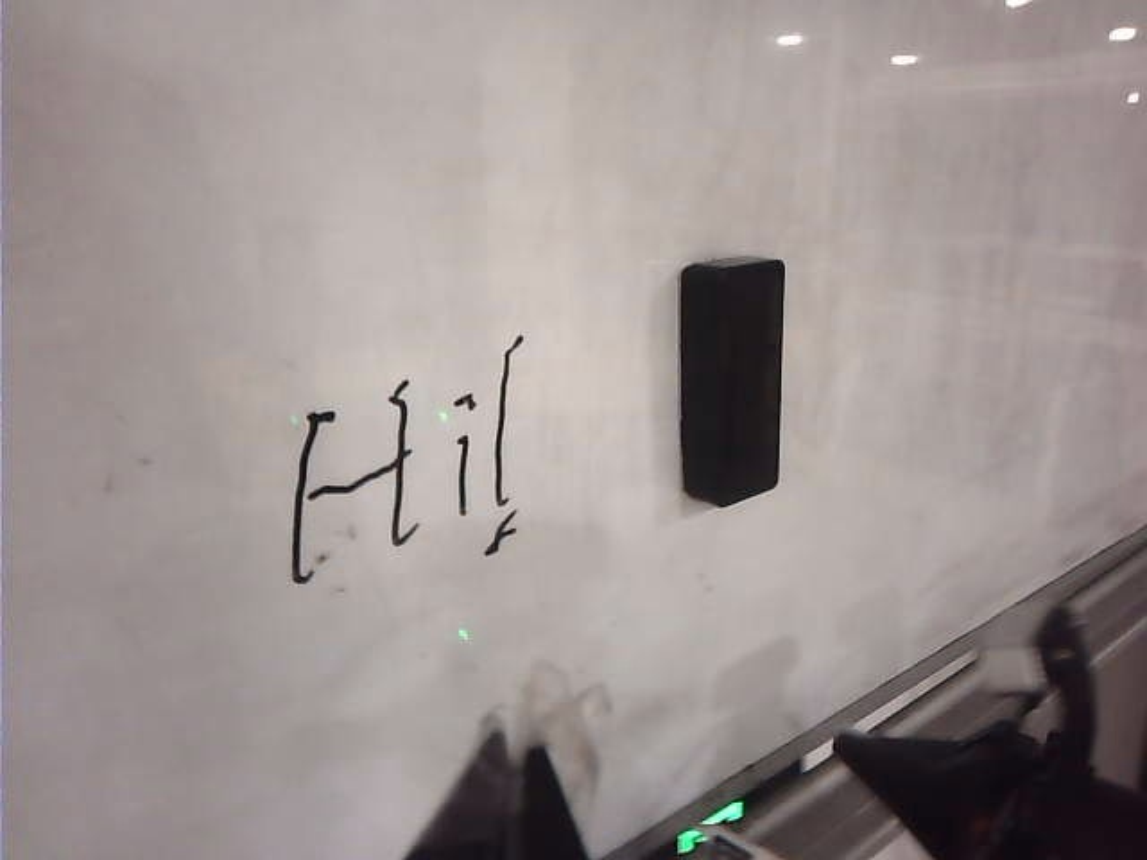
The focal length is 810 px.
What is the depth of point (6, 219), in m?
0.235
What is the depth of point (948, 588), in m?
0.665
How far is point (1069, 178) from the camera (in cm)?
64.1
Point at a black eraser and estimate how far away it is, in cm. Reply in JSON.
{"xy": [730, 296], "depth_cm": 39.5}
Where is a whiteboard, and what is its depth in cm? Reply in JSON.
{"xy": [284, 210], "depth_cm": 28.2}
